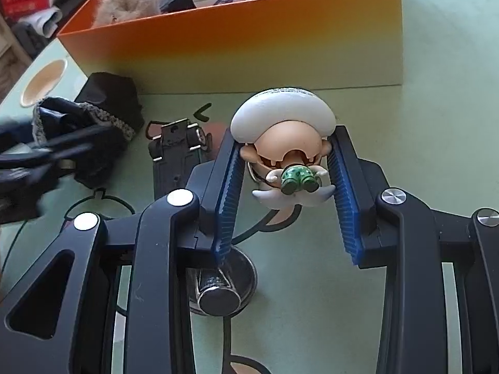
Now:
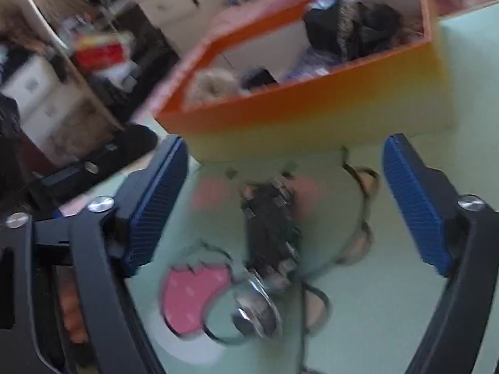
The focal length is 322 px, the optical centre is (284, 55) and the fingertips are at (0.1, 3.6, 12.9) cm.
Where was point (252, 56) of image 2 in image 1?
out of view
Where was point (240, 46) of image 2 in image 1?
out of view
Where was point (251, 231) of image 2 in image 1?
[159, 180]
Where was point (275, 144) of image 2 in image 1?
[193, 79]
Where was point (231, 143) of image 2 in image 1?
[142, 71]
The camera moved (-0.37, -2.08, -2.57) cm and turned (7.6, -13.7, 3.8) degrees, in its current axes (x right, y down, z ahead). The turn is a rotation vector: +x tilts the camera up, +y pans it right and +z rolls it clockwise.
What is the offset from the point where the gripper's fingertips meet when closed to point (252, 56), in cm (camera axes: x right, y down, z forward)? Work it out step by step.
In image 1: out of view, so can't triangulate
Depth ≈ 34.9 cm
Right of the camera = (x - centre x) × depth / focal length = (252 - 284) × 34.9 / 322 = -3.5 cm
Down from the camera = (y - centre y) × depth / focal length = (56 - 55) × 34.9 / 322 = 0.1 cm
From the fingertips = (right, down, depth) - fingertips = (-3.5, 0.1, 34.9) - (0.1, 3.6, 12.9) = (-3.6, -3.5, 22.0) cm
Between the fingers? no
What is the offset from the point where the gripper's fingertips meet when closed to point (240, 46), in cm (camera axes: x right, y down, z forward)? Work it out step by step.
In image 1: out of view, so can't triangulate
Depth ≈ 34.9 cm
Right of the camera = (x - centre x) × depth / focal length = (240 - 284) × 34.9 / 322 = -4.8 cm
Down from the camera = (y - centre y) × depth / focal length = (46 - 55) × 34.9 / 322 = -1.0 cm
From the fingertips = (right, down, depth) - fingertips = (-4.8, -1.0, 34.9) - (0.1, 3.6, 12.9) = (-4.9, -4.6, 22.0) cm
Between the fingers? no
